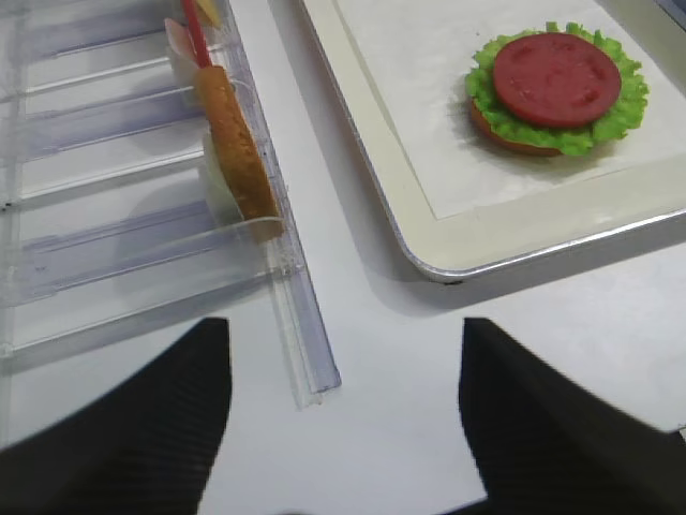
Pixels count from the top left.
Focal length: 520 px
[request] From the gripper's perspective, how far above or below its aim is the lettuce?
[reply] Up: 1.7 cm
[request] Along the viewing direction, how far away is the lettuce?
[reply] Approximately 33.8 cm
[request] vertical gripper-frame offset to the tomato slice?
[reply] Up: 3.7 cm
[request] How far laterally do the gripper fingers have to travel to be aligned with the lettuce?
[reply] Right: 18.1 cm
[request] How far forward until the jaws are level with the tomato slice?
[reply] Approximately 25.6 cm
